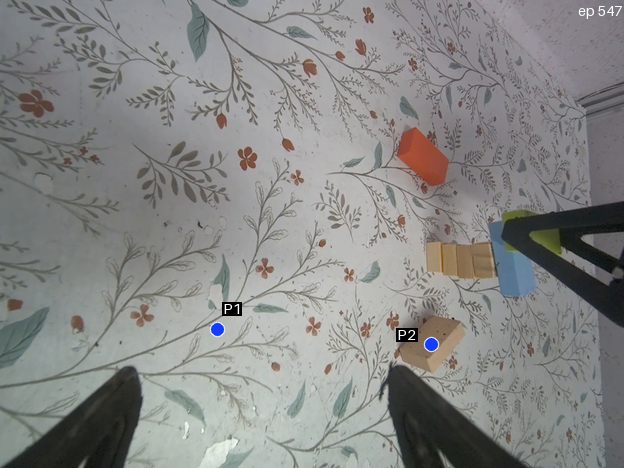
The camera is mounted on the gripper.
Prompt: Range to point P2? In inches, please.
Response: ~10.5 in.

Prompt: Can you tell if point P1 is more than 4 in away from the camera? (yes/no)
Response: Yes.

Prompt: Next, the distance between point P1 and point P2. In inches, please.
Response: ~7.8 in.

